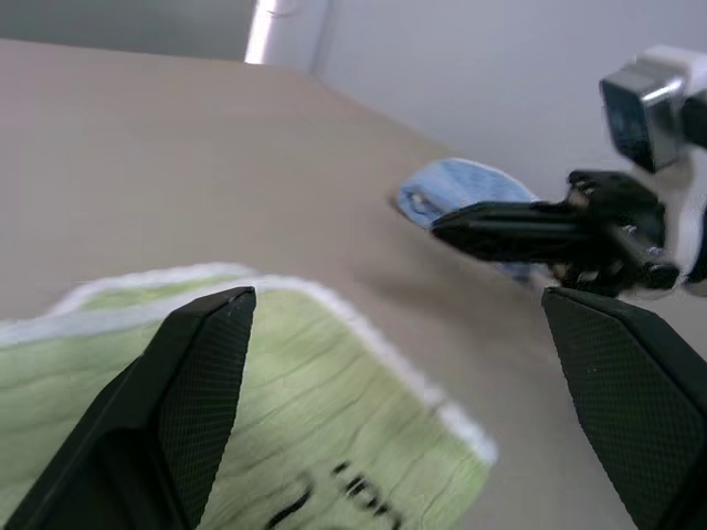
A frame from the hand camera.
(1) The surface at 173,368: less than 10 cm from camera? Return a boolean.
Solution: true
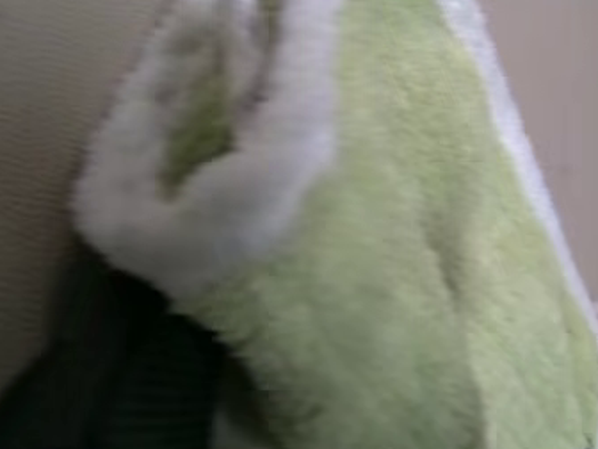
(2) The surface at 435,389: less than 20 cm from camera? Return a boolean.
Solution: true
